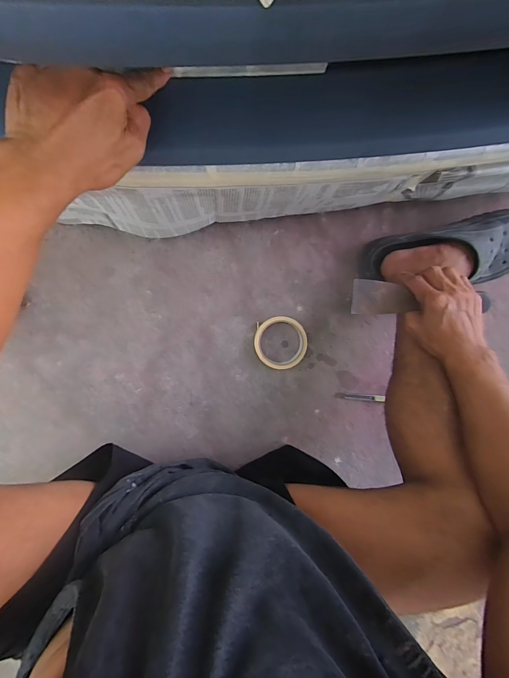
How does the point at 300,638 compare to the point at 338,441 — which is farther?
the point at 338,441

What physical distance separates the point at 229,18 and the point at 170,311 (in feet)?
1.394

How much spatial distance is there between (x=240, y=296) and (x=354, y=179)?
263 millimetres

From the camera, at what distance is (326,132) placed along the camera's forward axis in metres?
0.334

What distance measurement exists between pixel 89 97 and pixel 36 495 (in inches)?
15.52

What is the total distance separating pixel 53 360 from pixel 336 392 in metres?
0.519

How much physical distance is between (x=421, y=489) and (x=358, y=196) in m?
0.400

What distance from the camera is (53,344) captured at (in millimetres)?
530

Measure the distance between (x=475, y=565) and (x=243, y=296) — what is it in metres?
0.465

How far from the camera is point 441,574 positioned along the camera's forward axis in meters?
0.334

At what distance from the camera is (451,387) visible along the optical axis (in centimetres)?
40.3

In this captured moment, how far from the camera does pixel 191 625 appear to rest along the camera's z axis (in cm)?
21.5

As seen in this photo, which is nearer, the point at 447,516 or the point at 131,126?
the point at 131,126

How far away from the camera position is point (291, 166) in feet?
1.111

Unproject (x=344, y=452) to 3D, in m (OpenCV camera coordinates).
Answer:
(0.179, 0.227, 0.605)

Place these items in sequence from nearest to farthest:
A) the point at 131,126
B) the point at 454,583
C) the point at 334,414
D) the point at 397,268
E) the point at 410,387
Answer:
1. the point at 131,126
2. the point at 454,583
3. the point at 410,387
4. the point at 397,268
5. the point at 334,414

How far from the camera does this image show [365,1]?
16.3 centimetres

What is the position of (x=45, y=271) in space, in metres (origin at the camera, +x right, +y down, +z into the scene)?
(-0.367, -0.118, 0.534)

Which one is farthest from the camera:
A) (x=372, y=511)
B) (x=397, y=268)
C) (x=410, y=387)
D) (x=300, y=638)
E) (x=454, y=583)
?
(x=397, y=268)

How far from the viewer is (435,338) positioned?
411 mm

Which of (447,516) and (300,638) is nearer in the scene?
(300,638)

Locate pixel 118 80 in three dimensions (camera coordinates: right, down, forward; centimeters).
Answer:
(-10.6, -20.2, 23.7)

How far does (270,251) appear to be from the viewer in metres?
0.548
